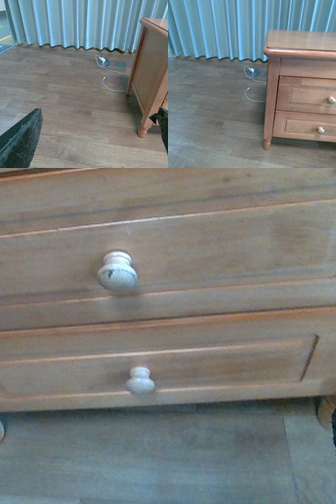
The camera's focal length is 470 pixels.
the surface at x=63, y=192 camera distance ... 249 mm.
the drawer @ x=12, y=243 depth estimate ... 279 mm.
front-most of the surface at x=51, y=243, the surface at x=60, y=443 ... The surface at x=51, y=243.
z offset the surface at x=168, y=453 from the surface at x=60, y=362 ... 165 mm.
